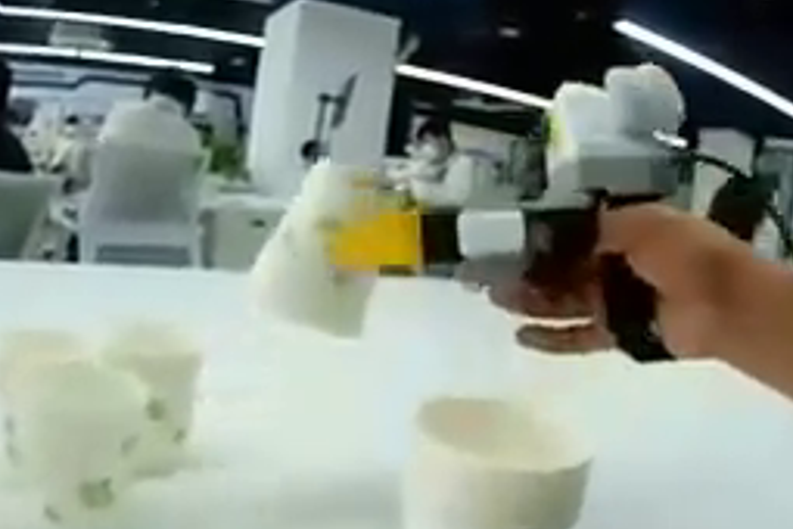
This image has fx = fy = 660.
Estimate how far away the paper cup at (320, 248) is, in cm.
34.8
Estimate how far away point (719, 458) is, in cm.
51.6
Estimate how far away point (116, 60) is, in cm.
509.2
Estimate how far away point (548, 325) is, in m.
0.382
